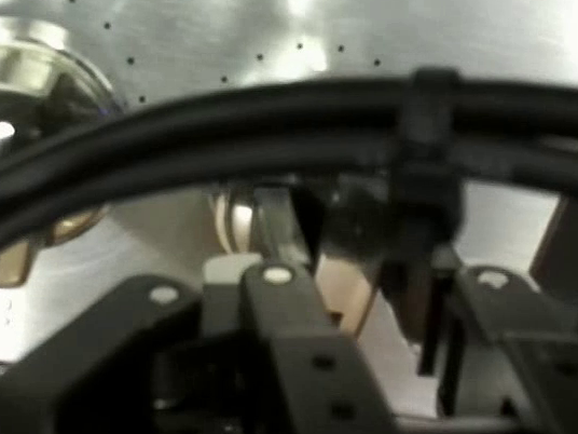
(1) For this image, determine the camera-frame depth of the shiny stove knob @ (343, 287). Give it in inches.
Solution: 6.7 in
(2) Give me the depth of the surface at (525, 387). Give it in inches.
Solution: 4.2 in
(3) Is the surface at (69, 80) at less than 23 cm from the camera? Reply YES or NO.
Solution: YES
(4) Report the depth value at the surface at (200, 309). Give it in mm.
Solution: 126 mm
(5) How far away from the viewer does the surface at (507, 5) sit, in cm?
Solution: 18.1 cm
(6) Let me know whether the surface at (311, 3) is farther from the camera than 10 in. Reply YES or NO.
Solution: NO
